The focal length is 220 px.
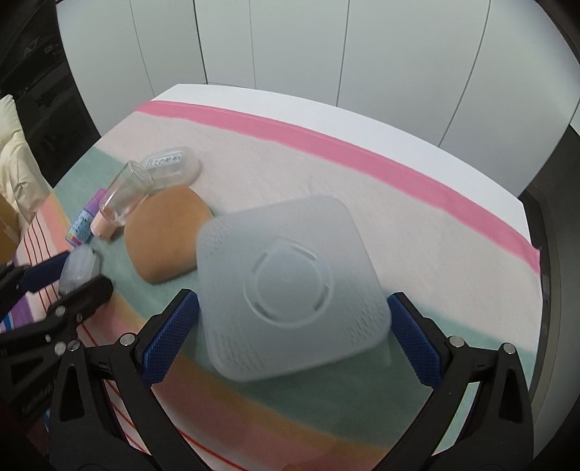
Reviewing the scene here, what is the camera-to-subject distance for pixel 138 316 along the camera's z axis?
0.334 feet

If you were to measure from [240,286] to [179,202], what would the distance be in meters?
0.07

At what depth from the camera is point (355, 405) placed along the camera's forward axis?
0.265 ft

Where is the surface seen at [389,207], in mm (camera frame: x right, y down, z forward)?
(68, -14, 143)

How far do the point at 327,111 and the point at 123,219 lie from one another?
8.31 inches

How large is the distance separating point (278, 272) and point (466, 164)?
22.6 cm

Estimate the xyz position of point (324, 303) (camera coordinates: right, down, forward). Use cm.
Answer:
(1.4, 3.1, 8.7)

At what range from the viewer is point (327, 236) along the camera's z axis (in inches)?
4.00

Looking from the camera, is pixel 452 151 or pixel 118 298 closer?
pixel 118 298

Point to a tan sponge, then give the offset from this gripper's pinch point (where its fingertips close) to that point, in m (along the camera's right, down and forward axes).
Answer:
(167, 239), offset (-0.071, -0.030, -0.017)

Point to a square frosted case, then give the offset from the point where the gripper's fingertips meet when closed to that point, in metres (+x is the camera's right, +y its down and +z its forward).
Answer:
[290, 283], offset (-0.001, -0.014, -0.038)

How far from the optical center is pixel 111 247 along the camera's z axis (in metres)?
0.12

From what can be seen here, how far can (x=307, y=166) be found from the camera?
0.16 m

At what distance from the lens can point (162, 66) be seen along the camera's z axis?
2.700 feet

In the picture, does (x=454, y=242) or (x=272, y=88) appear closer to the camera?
(x=454, y=242)

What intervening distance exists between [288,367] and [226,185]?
0.404 feet

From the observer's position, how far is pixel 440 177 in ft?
0.53

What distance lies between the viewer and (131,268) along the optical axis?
11.8cm

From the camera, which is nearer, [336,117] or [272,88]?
[336,117]
